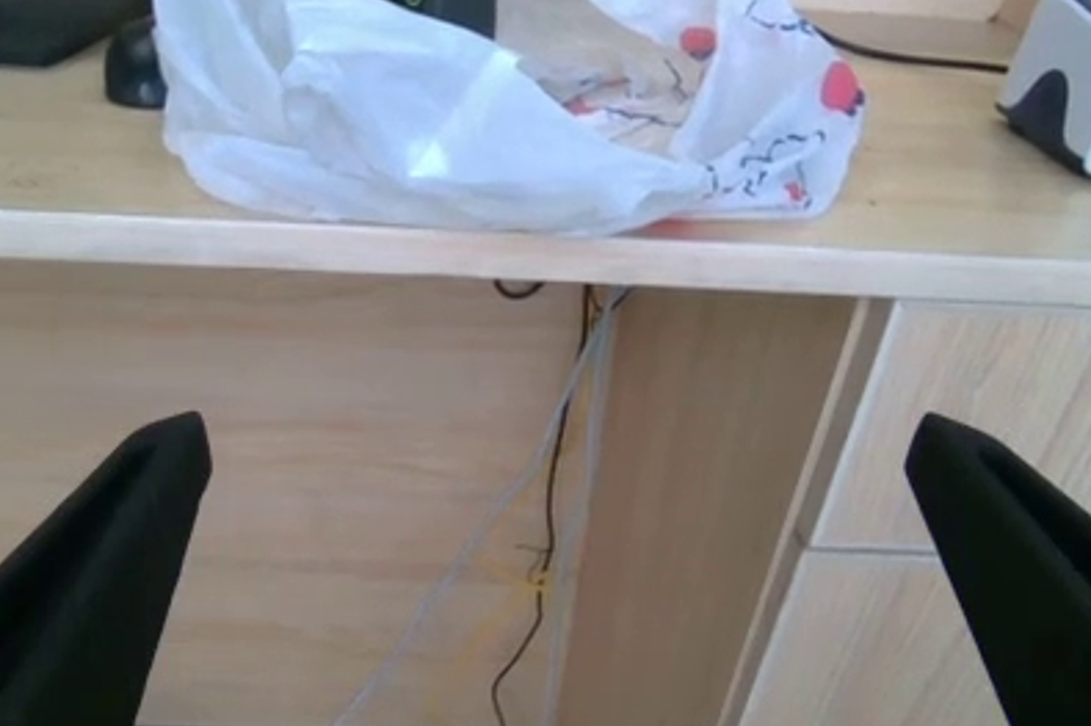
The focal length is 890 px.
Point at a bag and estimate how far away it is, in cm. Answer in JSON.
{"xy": [354, 114], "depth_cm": 23.9}
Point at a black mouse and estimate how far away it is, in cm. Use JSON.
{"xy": [133, 70], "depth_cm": 42.5}
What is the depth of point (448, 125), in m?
0.24
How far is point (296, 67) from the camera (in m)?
0.23
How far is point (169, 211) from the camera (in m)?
0.33
